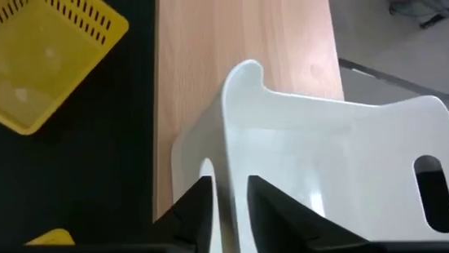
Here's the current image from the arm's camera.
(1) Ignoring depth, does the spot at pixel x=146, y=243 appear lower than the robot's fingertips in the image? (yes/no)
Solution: Yes.
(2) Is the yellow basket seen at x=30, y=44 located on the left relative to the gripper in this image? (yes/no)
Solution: Yes.
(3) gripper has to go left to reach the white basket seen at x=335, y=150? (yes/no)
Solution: No.
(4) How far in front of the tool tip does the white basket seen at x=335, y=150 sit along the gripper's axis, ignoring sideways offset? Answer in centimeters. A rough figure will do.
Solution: About 12 centimeters.
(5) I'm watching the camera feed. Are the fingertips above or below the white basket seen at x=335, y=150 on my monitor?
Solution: Below.
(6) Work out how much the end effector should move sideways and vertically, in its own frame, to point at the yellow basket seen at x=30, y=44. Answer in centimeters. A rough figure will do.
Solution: Left by 20 centimeters / up by 6 centimeters.
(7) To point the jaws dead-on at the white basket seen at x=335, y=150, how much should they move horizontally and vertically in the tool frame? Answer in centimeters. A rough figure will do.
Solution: Right by 10 centimeters / down by 3 centimeters.
